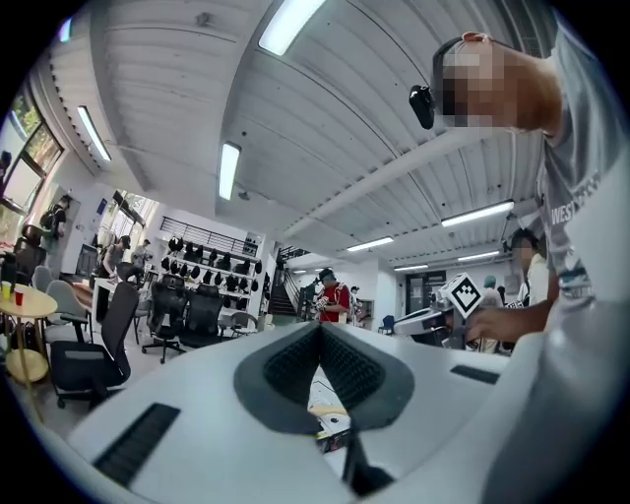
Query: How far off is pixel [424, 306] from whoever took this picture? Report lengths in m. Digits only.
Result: 4.63
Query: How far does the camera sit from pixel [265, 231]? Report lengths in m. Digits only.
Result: 3.94
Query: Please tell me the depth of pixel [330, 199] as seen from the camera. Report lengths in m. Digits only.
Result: 2.61
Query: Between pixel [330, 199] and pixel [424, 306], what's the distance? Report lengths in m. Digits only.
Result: 5.25
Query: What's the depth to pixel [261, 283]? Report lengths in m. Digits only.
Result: 3.32
